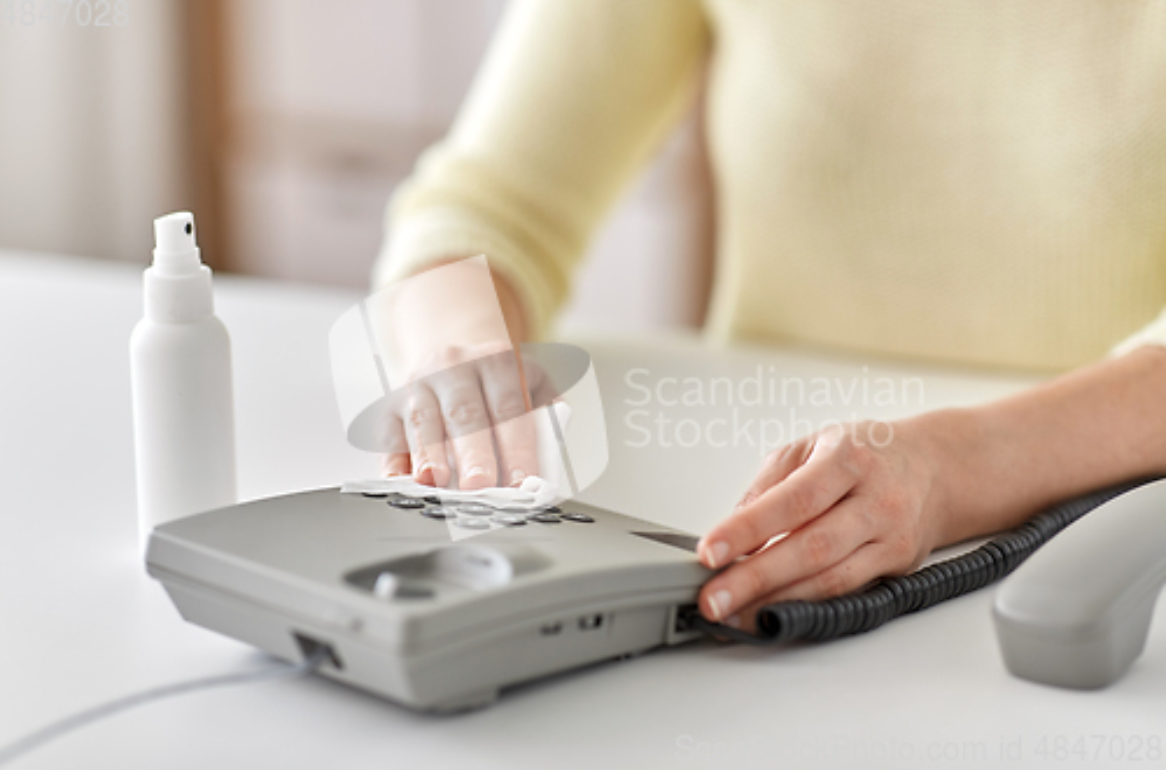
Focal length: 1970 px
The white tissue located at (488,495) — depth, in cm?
86.7
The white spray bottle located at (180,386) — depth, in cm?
88.5
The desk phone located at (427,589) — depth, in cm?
74.4
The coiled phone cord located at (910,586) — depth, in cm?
85.8
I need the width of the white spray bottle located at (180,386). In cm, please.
4.3
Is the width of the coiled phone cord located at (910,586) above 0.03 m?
no
